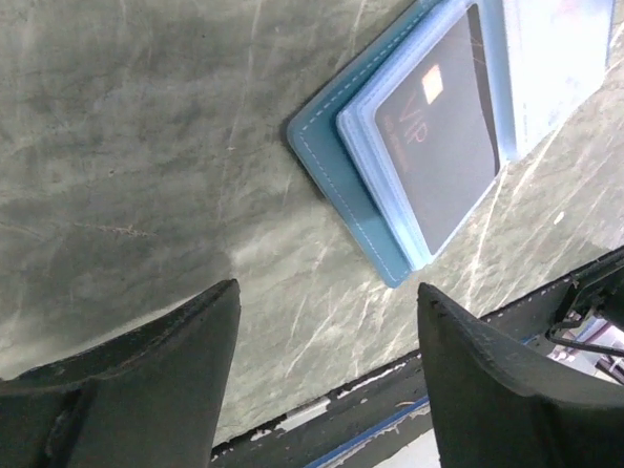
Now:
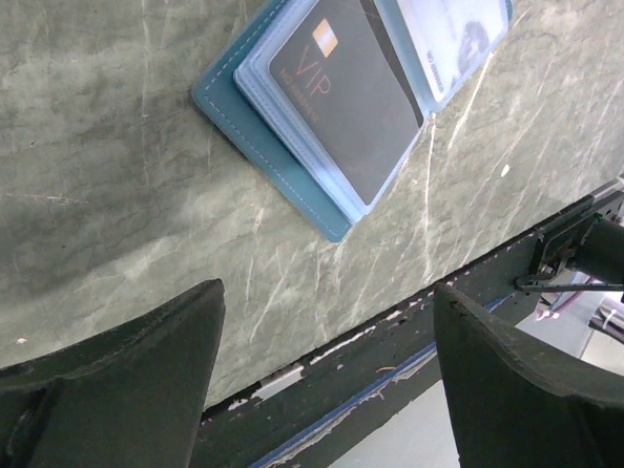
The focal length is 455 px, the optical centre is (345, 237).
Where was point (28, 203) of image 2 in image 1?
[96, 233]
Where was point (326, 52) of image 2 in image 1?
[430, 100]
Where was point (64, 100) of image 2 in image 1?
[153, 128]
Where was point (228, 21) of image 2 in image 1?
[334, 54]
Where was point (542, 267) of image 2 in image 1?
[571, 313]
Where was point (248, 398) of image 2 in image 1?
[272, 429]
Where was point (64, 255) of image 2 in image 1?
[122, 287]
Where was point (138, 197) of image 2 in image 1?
[207, 232]
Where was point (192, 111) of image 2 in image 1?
[279, 147]
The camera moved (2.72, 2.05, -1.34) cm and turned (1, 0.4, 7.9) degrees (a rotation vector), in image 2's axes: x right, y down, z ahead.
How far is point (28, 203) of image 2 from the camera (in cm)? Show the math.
Same point in image 1: (96, 233)
Lens distortion: small
Without the rotation = (96, 233) rotated by (-1, -0.4, -7.9) degrees = (94, 276)
Shift in y = 276 - 203 = 73 px
Pixels from centre = 276 - 237 = 39 px
Depth = (focal length × move down - pixels from centre × move ahead) / shift = (455 × 2.05 - 39 × (-1.34)) / 73 = (932.75 - (-52.26)) / 73 = 985.01 / 73 = 13.5 cm
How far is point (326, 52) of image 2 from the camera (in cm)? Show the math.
Same point in image 1: (430, 100)
Lens distortion: small
Without the rotation = (430, 100) rotated by (-1, -0.4, -7.9) degrees = (407, 99)
Shift in x = 407 - 326 = 81 px
Pixels from centre = 407 - 345 = 62 px
Depth = (focal length × move right - pixels from centre × move ahead) / shift = (455 × 2.72 - 62 × (-1.34)) / 81 = (1237.6 - (-83.08)) / 81 = 1320.68 / 81 = 16.3 cm
